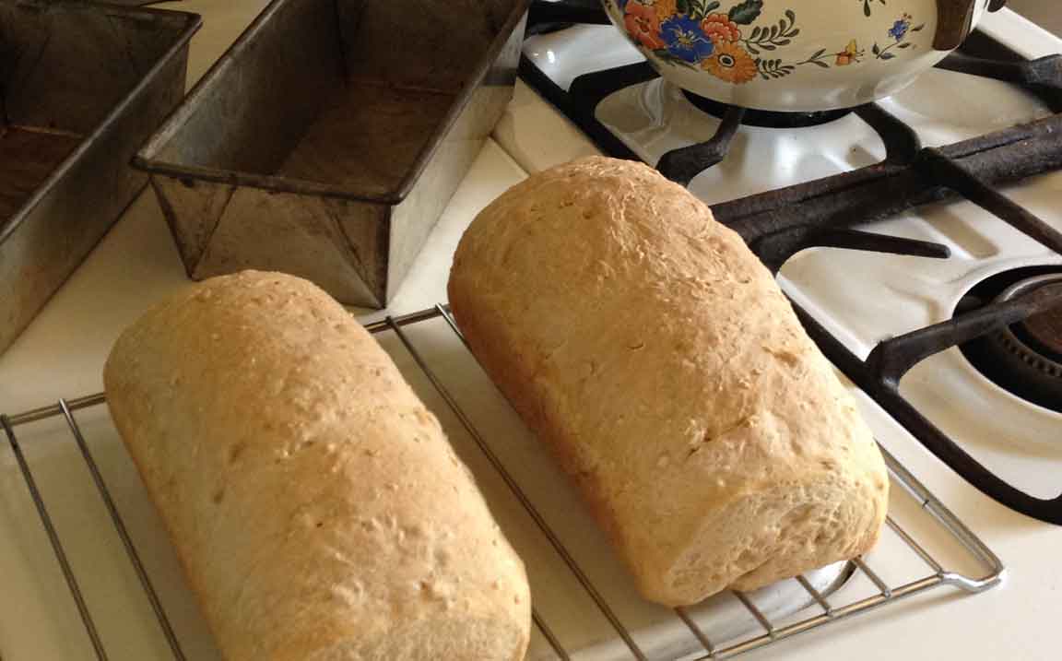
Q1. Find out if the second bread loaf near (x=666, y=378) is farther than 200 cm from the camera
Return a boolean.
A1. false

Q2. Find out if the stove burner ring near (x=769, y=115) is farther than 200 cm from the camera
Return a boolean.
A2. false

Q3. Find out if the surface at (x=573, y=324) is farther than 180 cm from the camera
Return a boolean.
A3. false

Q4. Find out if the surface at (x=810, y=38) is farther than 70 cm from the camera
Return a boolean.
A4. true

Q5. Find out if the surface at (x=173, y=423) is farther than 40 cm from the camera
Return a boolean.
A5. true

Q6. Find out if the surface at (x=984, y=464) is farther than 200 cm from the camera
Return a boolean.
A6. false

